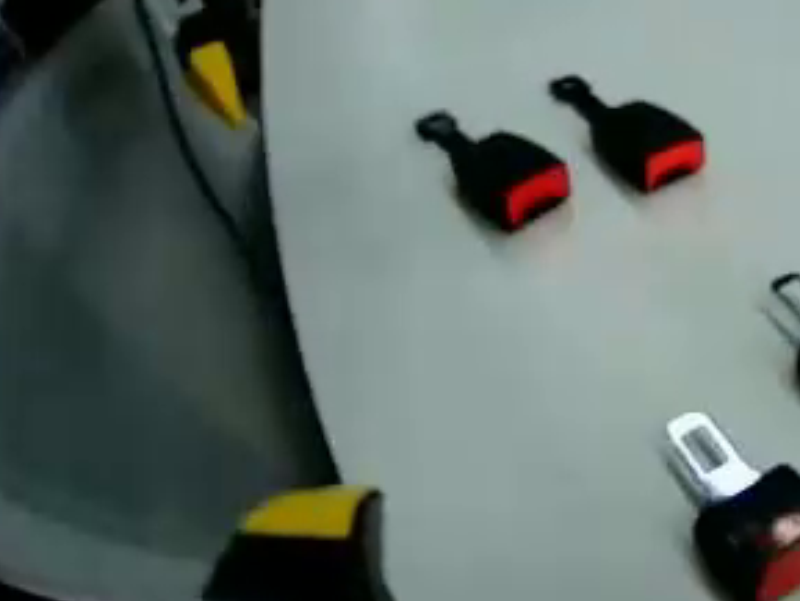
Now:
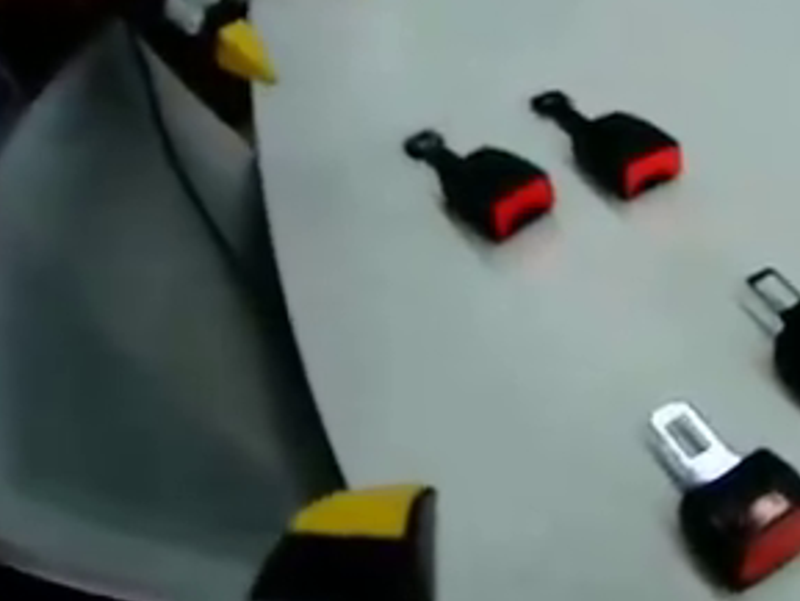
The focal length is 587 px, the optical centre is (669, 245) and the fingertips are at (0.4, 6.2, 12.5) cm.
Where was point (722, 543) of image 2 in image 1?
[739, 563]
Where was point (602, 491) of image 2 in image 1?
[613, 504]
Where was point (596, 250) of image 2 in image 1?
[613, 245]
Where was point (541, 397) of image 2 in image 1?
[551, 401]
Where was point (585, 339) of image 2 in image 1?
[599, 340]
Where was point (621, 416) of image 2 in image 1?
[635, 424]
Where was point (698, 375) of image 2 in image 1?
[717, 383]
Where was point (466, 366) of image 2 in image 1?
[473, 364]
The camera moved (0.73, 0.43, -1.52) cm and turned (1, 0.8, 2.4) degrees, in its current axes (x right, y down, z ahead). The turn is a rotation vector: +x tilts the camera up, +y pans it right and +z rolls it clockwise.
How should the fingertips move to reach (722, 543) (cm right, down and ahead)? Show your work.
Match in image 1: (739, 563)
Lens distortion: too large to triangulate
Depth by eye ≈ 20.8 cm
Right of the camera ≈ 2.1 cm
Down from the camera ≈ 11.6 cm
Offset = (right, down, depth) - fingertips = (2.1, 11.6, 20.8) - (0.4, 6.2, 12.5) = (1.7, 5.4, 8.3) cm
Is that point where the fingertips would close? no
